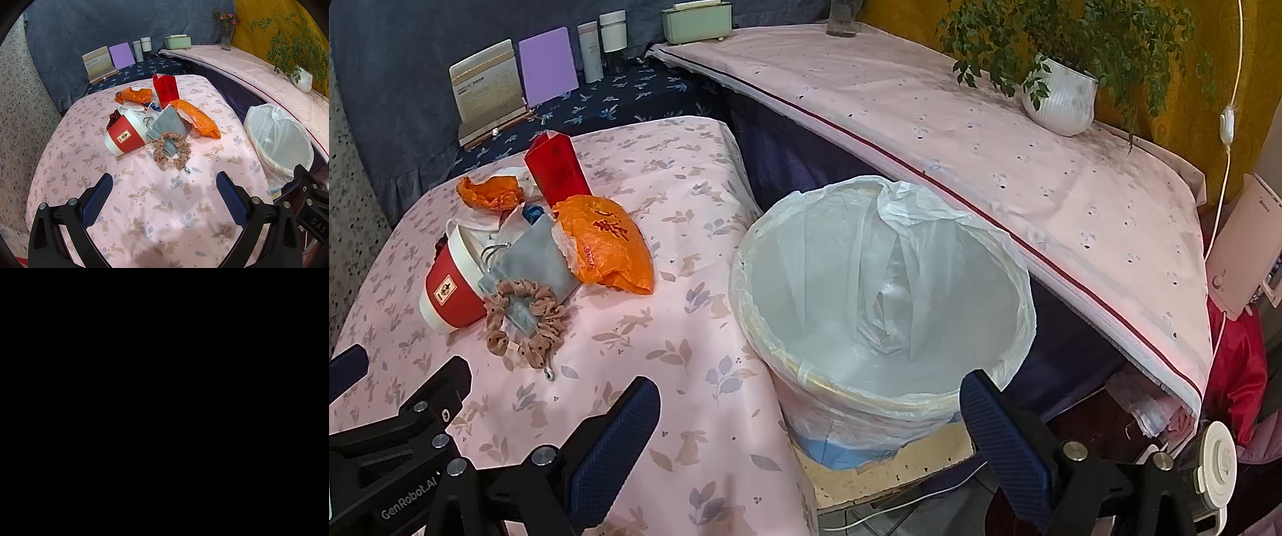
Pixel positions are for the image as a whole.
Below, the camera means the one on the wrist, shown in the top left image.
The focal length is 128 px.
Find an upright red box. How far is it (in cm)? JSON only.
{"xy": [166, 90], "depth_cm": 35.3}
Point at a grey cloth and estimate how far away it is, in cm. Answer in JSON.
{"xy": [167, 125], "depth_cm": 26.9}
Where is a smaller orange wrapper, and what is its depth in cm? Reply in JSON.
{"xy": [132, 95], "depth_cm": 26.5}
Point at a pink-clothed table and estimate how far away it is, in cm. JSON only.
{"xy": [143, 206], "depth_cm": 19.7}
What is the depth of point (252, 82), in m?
0.387
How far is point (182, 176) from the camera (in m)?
0.229
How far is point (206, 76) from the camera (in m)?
0.778
